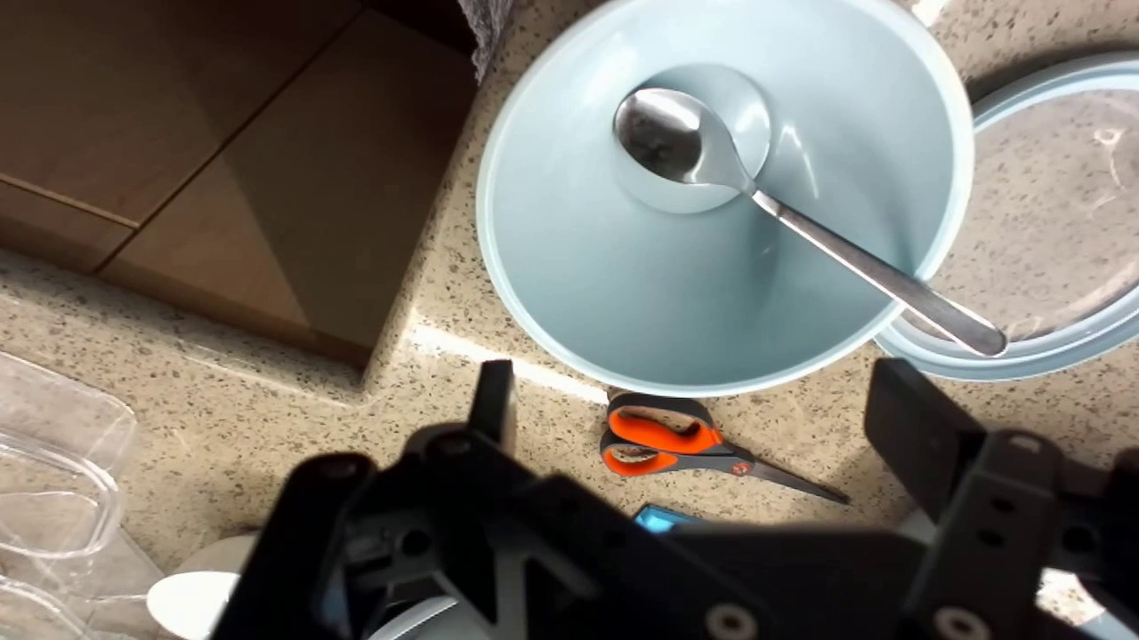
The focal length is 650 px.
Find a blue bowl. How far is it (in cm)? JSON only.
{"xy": [712, 284], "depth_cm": 34.8}
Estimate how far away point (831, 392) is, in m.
0.415
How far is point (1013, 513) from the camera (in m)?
0.090
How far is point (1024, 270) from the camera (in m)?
0.355
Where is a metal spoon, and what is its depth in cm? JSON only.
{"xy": [844, 252], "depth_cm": 27.9}
